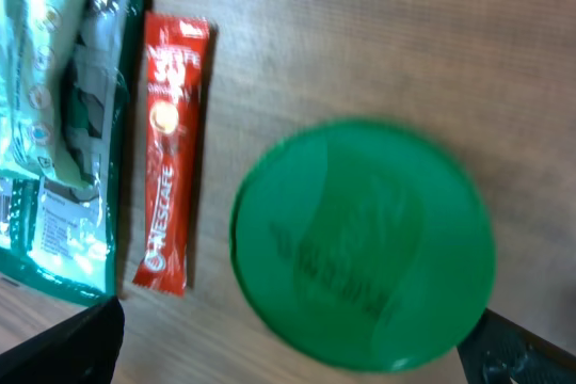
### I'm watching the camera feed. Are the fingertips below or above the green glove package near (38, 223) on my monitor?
The fingertips appear below the green glove package near (38, 223) in the picture.

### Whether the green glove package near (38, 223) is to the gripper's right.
No.

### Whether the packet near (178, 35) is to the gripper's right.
No.

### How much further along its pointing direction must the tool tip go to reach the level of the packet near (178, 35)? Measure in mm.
Roughly 116 millimetres ahead of the tips.

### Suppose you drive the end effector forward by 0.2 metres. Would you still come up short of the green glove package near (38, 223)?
No.

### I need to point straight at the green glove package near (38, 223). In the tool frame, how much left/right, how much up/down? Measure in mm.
Move 170 millimetres to the left and 45 millimetres down.

